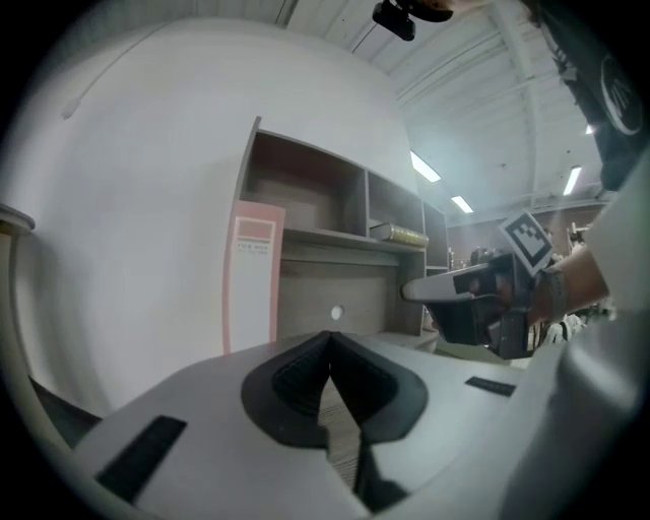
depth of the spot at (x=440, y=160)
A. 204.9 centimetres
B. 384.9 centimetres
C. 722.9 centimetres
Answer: A.
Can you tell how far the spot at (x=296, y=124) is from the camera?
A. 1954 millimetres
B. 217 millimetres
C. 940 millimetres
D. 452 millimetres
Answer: D.
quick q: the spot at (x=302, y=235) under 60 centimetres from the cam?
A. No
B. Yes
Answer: B.
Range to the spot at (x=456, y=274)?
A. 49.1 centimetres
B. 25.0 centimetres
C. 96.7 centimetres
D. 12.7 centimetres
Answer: D.
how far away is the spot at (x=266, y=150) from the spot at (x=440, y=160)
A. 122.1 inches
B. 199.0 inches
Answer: A.
